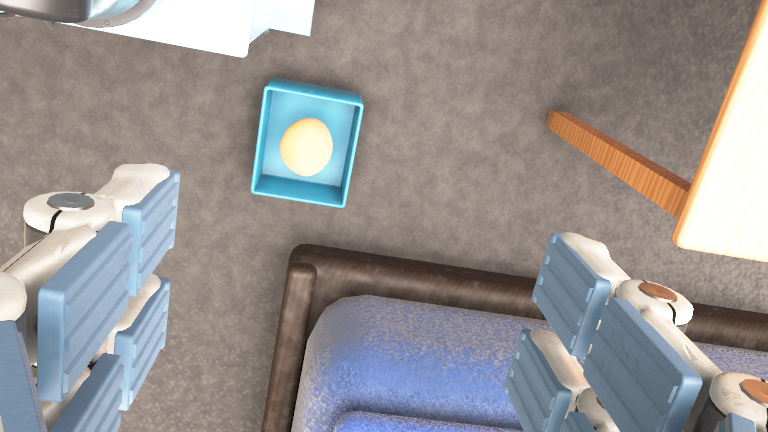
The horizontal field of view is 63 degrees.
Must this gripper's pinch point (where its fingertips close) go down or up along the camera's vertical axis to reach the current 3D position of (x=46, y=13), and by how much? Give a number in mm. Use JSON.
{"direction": "up", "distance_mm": 218}

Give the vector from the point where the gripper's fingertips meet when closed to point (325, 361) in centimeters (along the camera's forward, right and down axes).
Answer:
(107.5, -10.8, 26.1)

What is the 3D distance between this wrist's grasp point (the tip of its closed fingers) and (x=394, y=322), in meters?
1.177

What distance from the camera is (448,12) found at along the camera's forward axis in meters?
1.460

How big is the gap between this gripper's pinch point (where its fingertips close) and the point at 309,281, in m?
1.284

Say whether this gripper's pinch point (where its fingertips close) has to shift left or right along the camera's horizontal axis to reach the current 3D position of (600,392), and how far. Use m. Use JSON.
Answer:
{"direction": "right", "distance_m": 0.049}

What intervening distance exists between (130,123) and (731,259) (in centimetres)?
162.9

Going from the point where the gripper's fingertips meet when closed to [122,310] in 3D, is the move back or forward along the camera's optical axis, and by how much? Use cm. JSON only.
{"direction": "back", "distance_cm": 3.2}

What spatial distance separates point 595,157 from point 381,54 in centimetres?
55.0

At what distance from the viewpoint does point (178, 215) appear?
62.50 inches

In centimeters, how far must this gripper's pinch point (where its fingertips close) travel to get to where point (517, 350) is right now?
4.7

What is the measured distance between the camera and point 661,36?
1.514 metres

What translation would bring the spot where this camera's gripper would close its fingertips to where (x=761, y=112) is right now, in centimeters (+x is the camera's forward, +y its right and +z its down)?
(69.5, 51.3, -16.2)

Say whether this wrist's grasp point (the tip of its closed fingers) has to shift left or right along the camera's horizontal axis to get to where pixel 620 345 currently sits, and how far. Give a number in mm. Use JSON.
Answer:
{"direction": "right", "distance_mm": 51}

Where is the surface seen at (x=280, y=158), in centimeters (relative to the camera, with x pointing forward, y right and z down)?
(154.6, -25.5, -14.2)

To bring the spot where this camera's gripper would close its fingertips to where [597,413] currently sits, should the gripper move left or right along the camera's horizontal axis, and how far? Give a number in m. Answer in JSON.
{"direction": "right", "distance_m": 0.052}

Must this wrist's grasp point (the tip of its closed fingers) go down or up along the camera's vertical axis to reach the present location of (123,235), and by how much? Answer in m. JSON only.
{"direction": "up", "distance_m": 0.019}

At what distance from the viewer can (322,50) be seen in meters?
1.470

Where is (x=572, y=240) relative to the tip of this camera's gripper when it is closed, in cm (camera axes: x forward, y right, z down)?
(0.3, 5.1, -1.7)

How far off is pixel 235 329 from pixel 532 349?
1641 millimetres
